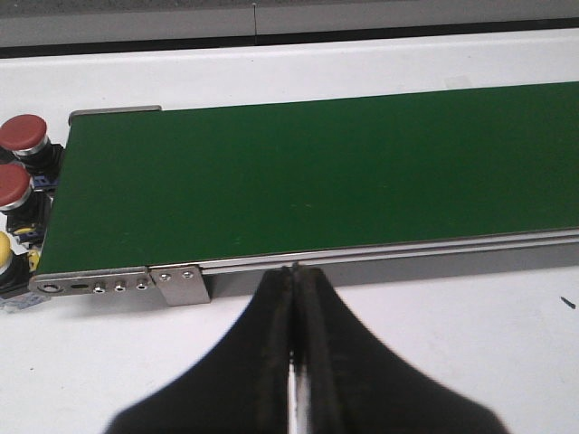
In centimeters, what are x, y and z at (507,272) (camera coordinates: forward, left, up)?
(38.1, -18.6, -6.4)

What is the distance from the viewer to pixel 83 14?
49.0 centimetres

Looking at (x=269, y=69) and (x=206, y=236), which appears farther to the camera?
(x=269, y=69)

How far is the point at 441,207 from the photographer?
33.3 centimetres

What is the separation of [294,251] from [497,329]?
0.585ft

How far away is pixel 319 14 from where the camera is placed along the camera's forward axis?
52.2 cm

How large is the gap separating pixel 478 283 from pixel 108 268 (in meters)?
0.292

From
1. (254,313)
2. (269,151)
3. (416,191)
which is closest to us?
(254,313)

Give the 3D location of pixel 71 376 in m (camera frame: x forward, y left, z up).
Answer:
(0.331, 0.162, -0.133)

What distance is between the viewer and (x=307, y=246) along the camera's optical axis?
31.5cm

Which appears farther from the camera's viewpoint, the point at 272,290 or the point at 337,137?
the point at 337,137

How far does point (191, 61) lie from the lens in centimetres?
52.4

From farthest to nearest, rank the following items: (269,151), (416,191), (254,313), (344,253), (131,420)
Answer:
(269,151) > (416,191) > (344,253) > (254,313) > (131,420)

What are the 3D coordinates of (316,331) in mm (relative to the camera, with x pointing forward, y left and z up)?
(84, -5, -25)

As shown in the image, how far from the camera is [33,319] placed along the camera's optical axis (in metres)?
0.354

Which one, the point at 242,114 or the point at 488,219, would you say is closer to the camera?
the point at 488,219

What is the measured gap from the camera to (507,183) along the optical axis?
13.61 inches

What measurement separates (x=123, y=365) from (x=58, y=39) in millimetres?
387

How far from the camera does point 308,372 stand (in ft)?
0.272

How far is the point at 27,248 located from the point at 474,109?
40.3cm

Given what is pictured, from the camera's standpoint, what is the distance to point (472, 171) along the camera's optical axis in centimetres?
35.2

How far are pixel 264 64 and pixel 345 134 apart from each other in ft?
0.642

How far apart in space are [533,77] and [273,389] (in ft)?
1.815
